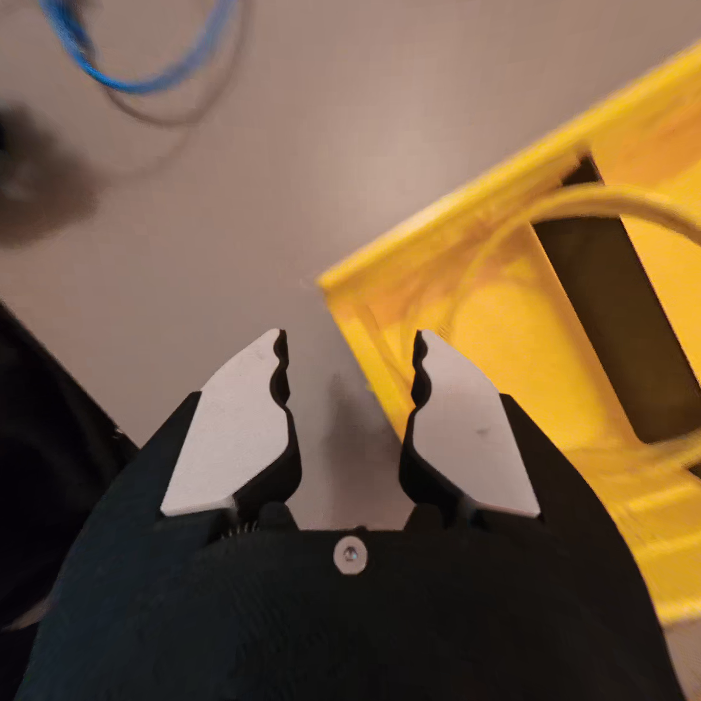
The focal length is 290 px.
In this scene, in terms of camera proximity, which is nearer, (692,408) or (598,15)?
(692,408)

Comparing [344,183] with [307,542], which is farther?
[344,183]

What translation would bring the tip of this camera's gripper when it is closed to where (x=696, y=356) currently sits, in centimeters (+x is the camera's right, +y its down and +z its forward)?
(24.4, 1.2, 6.3)

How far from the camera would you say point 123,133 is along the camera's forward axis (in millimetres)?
257

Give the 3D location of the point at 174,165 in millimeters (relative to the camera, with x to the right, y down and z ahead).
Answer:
(-152, -160, 254)

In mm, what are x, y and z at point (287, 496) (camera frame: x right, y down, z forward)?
(-16, 38, 76)

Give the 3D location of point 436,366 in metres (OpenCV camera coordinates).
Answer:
(0.030, 0.006, 0.102)

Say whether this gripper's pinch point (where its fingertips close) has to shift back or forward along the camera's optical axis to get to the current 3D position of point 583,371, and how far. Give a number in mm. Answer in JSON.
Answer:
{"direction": "forward", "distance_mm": 76}

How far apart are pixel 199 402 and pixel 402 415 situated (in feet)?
0.467

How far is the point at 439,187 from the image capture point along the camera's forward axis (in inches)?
8.71

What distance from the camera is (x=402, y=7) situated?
0.677 feet

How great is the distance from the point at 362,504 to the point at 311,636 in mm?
252

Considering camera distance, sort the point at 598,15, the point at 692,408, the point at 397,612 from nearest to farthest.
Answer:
the point at 397,612
the point at 692,408
the point at 598,15

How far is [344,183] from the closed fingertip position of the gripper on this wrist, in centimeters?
15.2

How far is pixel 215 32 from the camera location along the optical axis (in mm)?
230

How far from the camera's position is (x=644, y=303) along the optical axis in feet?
0.493

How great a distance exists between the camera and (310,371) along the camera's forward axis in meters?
0.262

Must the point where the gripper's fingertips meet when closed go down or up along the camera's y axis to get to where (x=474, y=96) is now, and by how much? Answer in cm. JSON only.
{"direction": "up", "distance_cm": 17.2}

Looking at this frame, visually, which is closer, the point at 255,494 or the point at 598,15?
the point at 255,494

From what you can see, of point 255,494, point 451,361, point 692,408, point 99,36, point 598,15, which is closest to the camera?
point 255,494

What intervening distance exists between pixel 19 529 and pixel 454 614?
49.1 centimetres

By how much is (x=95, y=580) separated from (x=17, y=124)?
1.402ft

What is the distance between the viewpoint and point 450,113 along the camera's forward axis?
8.35 inches

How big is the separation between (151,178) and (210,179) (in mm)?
58

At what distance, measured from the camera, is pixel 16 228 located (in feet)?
0.957

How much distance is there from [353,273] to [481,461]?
103 millimetres

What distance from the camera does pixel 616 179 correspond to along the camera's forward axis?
201 millimetres
